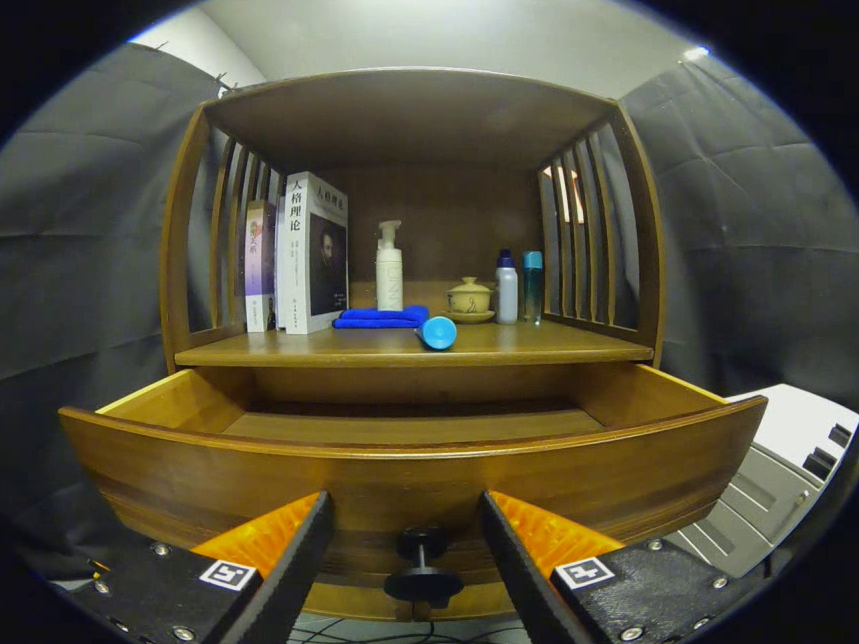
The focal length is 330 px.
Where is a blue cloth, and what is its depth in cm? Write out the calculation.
Pixel: (362, 316)
Edges: (337, 318), (429, 316)
Apparent size = √((429 - 337)² + (318 - 316)²) = 92 px
Real size ≈ 14.2 cm
Depth = focal length · real size / apparent size = 330 · 14.2 / 92 = 50.9 cm
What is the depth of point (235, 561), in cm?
7.7
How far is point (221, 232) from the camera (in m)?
0.378
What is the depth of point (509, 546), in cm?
9.6
